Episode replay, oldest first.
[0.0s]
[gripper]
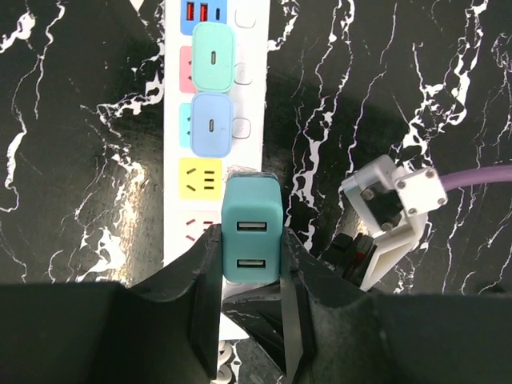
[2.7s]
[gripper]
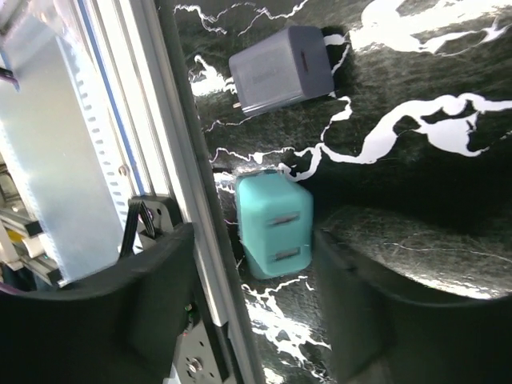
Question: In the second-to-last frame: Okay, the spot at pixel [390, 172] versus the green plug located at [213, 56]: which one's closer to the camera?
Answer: The spot at pixel [390, 172] is in front.

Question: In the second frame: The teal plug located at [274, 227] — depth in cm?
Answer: It's 14.4 cm away.

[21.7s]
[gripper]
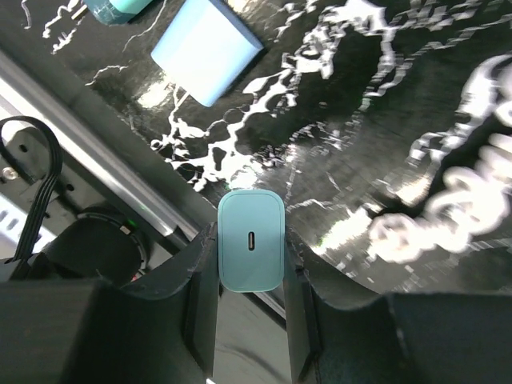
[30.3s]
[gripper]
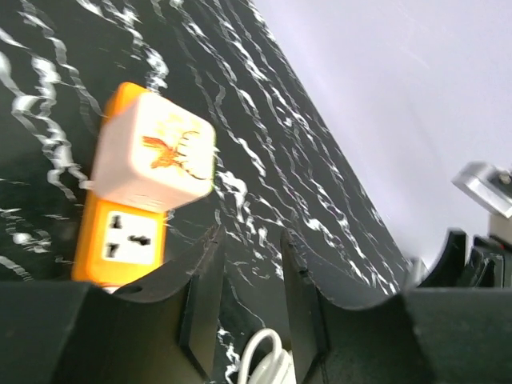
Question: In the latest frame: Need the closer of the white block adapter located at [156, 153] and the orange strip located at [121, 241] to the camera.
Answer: It's the white block adapter.

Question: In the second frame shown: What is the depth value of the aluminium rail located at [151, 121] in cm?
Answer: 23.9 cm, roughly.

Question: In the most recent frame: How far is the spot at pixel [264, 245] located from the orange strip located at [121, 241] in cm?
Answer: The distance is about 17.2 cm.

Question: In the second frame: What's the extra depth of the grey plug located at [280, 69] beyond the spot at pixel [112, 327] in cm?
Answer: Roughly 5.3 cm farther from the camera.

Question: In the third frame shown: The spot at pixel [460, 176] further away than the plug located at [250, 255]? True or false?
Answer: True.

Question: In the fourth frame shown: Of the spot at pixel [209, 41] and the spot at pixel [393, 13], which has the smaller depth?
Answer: The spot at pixel [209, 41], it seems.

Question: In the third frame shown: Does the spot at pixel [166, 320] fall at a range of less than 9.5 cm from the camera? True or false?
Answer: True.

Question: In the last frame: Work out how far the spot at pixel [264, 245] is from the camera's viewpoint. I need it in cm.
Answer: Roughly 34.8 cm from the viewpoint.

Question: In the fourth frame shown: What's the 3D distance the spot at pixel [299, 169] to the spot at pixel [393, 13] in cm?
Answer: Just about 26.3 cm.

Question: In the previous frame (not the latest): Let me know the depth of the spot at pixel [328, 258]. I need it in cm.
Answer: Its depth is about 24.4 cm.

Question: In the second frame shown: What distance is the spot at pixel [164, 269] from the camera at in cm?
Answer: Roughly 10.5 cm from the viewpoint.

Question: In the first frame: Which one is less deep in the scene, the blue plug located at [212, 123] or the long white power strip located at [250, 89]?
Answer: The blue plug, by the look of it.

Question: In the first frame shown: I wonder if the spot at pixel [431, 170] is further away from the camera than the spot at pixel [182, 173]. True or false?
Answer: False.

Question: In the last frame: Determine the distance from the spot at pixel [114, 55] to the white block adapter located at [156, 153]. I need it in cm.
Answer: That's roughly 16.6 cm.

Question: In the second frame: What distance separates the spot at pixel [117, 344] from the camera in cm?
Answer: Depth: 7.1 cm.

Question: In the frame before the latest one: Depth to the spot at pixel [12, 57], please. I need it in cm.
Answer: Looks like 20.9 cm.

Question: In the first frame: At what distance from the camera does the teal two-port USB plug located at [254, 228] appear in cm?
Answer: Estimated at 12.9 cm.

